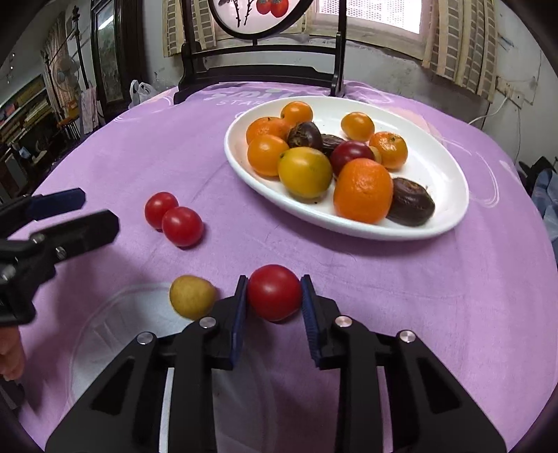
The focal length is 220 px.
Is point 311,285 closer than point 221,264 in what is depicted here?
Yes

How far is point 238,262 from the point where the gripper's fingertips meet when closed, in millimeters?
32

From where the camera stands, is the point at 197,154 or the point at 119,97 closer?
the point at 197,154

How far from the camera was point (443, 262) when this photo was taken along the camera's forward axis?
131 millimetres

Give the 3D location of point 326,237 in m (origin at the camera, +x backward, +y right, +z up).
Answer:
(-0.152, 0.036, -0.007)

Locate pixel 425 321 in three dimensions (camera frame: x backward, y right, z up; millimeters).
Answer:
(-106, 98, -62)

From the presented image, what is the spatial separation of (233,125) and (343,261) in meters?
0.17

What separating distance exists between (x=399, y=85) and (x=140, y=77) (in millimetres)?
1569

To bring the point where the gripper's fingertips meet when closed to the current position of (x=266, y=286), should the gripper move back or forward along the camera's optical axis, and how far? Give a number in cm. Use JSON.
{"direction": "back", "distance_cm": 2.5}

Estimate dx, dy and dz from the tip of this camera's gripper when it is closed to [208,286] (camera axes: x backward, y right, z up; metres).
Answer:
(0.019, -0.038, 0.004)

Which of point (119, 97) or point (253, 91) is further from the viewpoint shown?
point (119, 97)

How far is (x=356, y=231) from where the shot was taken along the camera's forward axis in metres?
0.12

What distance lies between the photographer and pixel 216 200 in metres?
0.17

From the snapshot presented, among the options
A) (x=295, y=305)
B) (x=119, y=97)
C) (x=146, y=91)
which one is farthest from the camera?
(x=119, y=97)

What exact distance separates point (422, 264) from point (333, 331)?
0.11 meters

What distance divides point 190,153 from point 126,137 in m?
0.18

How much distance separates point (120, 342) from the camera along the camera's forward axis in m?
0.10

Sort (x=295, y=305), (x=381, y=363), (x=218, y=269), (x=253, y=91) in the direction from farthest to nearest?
(x=253, y=91), (x=218, y=269), (x=295, y=305), (x=381, y=363)

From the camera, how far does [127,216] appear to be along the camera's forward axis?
0.17m

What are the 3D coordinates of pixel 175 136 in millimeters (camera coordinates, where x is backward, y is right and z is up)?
(-255, -140, 127)

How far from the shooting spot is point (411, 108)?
303mm

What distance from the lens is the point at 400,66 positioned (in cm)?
60.5

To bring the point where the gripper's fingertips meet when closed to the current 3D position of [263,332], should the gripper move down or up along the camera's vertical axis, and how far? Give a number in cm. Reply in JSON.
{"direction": "down", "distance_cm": 2.3}

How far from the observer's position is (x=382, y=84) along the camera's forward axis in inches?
27.91

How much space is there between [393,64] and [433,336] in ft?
3.31

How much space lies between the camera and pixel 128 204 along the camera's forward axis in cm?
17.7

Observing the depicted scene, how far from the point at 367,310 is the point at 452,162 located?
0.20m
